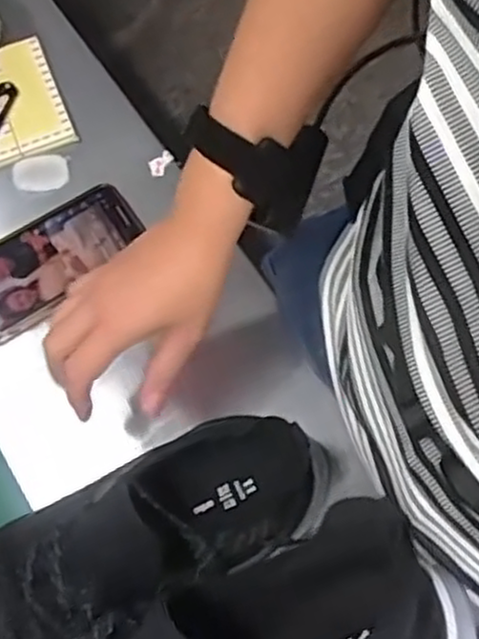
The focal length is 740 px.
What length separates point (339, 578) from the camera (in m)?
0.383

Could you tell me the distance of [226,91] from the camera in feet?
1.296

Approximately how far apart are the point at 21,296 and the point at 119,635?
31.3 centimetres

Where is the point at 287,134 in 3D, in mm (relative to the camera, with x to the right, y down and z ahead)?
(27, -103, 401)

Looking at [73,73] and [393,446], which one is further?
[73,73]

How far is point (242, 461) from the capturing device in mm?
510

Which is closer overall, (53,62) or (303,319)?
(303,319)

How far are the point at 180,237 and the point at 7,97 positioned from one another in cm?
32.3

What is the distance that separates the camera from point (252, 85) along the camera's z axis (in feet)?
1.268

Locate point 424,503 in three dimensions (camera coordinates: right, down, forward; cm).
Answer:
(8.5, 8.4, 34.7)

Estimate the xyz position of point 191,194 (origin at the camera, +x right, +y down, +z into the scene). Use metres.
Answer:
(-0.028, -0.073, 0.420)

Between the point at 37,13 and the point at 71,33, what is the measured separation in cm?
5.2

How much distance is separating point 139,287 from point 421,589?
0.215m

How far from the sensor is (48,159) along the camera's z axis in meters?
0.636

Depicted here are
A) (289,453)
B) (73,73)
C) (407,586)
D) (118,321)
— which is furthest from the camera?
(73,73)

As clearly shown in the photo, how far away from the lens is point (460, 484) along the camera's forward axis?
12.44 inches

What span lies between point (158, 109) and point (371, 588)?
1273mm

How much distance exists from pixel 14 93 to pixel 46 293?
0.202 meters

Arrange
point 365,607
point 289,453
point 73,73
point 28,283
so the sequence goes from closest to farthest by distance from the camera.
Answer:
point 365,607 → point 289,453 → point 28,283 → point 73,73

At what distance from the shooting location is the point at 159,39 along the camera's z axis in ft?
5.366

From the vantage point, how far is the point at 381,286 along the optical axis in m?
0.353

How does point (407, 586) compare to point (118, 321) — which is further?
point (118, 321)

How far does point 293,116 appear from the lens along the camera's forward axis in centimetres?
39.3
